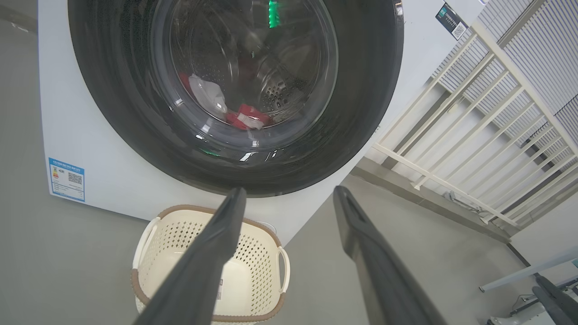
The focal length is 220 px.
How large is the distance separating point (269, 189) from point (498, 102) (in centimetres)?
171.7

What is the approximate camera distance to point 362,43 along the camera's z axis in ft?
1.076

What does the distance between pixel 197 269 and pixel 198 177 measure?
0.384 metres

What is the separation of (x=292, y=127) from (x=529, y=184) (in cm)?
250.5

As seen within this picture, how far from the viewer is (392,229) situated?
121.2 cm

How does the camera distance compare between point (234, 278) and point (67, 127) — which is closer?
point (67, 127)

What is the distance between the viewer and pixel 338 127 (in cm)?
39.3

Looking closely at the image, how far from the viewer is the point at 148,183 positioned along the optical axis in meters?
0.470

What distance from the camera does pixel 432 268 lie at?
3.621 feet

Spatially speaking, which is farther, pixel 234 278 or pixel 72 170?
pixel 234 278

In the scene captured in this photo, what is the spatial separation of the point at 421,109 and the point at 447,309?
1163mm

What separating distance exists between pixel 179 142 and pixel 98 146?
0.171 m

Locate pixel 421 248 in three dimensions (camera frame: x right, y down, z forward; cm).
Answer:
(73.2, 49.8, 119.9)

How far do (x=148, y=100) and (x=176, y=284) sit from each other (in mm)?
370

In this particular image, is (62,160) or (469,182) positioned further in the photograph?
(469,182)

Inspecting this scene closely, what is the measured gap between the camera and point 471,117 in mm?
1454

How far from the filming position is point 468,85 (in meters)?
1.313

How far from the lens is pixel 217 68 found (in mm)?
454

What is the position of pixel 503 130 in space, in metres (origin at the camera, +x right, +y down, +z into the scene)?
(1.517, -0.202, 1.492)

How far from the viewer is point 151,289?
0.444 meters

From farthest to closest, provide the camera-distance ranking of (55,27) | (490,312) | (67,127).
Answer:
1. (490,312)
2. (67,127)
3. (55,27)

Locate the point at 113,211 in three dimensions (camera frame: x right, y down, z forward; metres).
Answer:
(-0.435, 0.132, 0.531)

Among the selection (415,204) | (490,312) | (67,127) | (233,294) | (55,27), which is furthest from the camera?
(415,204)
